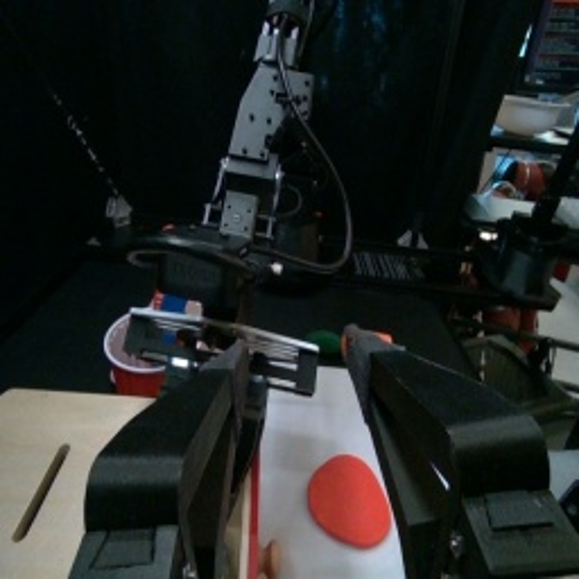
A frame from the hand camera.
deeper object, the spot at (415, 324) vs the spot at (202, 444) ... spot at (415, 324)
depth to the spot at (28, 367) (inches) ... 19.4
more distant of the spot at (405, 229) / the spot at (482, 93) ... spot at (405, 229)
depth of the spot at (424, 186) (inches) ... 35.1
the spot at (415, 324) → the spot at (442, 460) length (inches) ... 24.8
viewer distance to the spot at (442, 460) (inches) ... 2.9
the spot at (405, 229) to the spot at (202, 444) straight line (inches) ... 37.3
